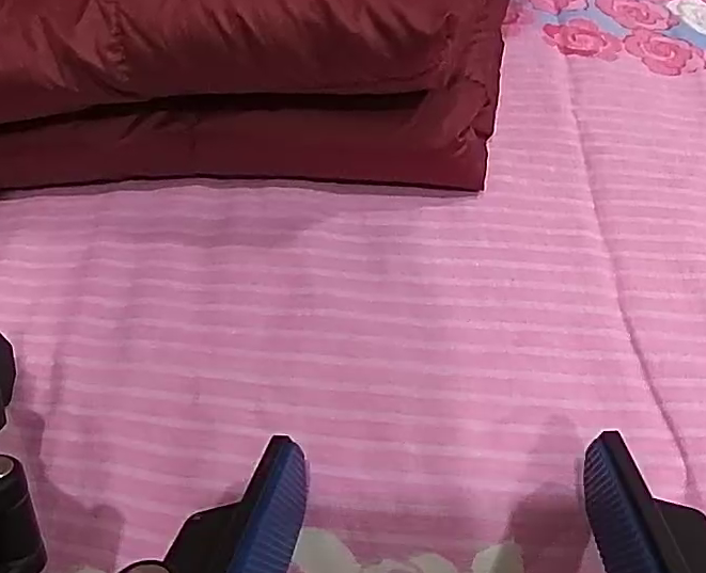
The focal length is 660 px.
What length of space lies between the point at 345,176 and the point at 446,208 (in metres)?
0.03

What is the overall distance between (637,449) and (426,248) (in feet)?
0.23

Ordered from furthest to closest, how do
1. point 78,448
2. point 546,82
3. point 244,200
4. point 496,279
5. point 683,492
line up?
point 546,82 > point 244,200 > point 496,279 > point 78,448 > point 683,492

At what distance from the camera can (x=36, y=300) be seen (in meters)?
0.17

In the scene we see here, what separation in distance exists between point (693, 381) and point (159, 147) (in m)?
0.15

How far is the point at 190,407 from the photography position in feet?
0.46

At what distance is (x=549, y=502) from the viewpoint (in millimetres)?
119

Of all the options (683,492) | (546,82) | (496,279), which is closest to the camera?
(683,492)

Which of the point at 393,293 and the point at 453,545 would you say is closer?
the point at 453,545

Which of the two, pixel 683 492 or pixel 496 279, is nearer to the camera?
pixel 683 492

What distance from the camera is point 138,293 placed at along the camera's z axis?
0.538 ft

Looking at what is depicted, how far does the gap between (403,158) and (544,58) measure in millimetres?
88

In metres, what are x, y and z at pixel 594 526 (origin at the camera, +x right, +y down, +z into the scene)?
(0.042, 0.043, 0.106)

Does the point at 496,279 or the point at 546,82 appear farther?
the point at 546,82

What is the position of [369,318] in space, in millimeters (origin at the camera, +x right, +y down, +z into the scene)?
(4, 7, 152)

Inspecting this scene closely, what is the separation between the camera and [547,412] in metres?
0.13

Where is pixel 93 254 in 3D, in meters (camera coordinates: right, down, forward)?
(-0.073, -0.009, 0.176)

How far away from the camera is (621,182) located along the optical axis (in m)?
0.17

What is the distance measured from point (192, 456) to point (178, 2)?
106 mm

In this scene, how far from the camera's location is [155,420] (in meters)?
0.14

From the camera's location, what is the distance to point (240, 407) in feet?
0.46

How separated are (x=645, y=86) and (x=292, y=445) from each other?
0.566 feet

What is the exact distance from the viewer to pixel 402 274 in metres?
0.16
